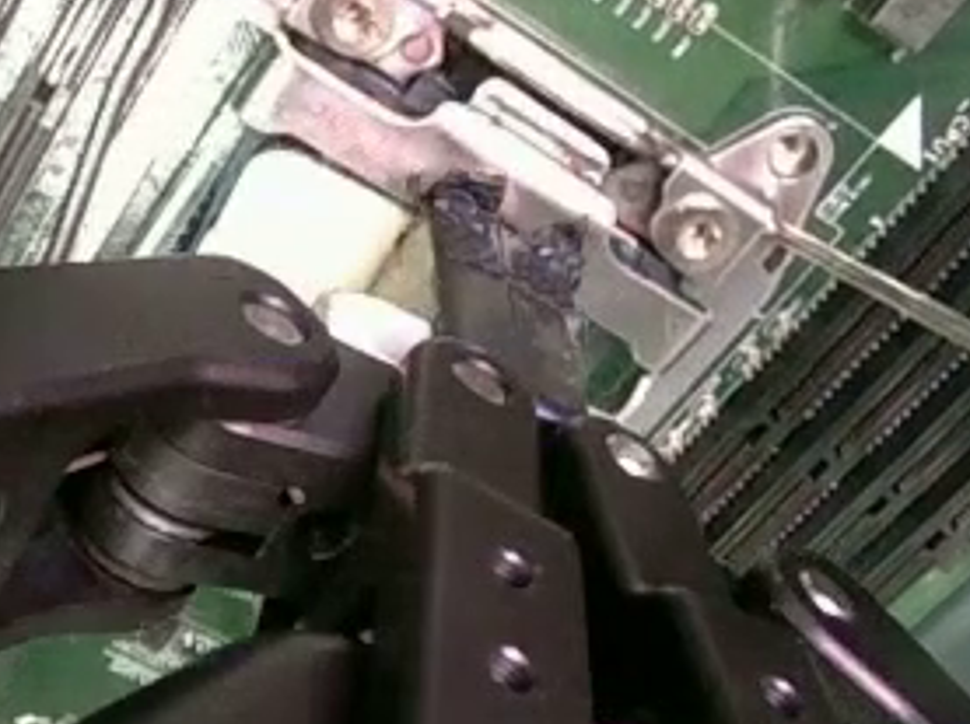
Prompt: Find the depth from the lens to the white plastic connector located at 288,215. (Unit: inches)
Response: 6 in.

